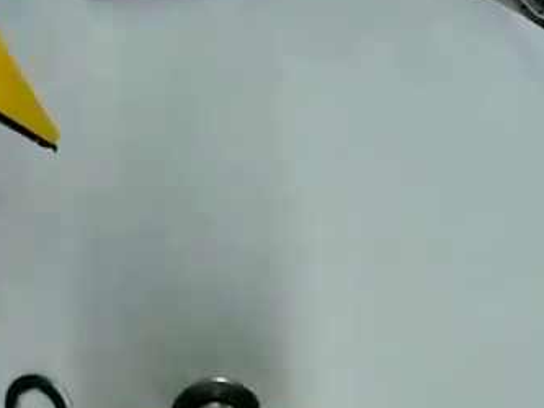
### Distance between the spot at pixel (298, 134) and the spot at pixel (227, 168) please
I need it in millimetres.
42 millimetres

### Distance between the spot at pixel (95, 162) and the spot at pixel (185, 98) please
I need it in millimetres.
57 millimetres

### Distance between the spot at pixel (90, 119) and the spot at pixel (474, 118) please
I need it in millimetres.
243 millimetres

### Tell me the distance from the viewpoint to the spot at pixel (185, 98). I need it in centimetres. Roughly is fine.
18 centimetres

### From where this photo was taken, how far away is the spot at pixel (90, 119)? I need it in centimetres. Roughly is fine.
16 centimetres

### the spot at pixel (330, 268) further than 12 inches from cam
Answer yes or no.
no

